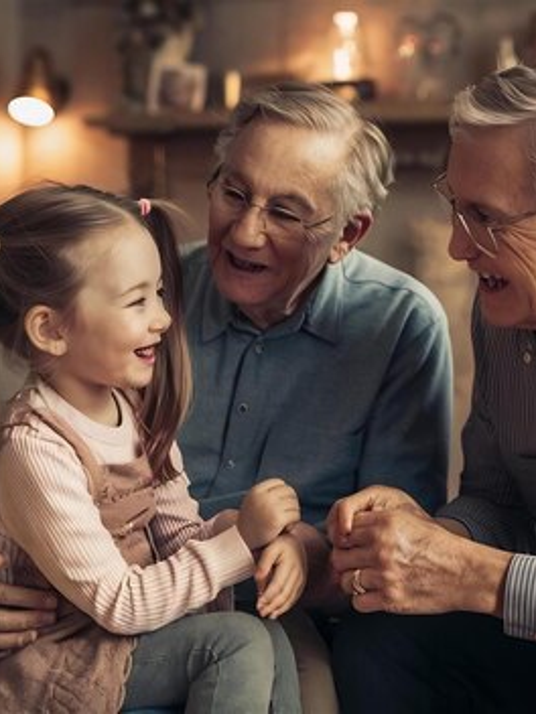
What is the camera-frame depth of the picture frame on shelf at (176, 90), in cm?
531.6
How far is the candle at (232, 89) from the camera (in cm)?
532.4
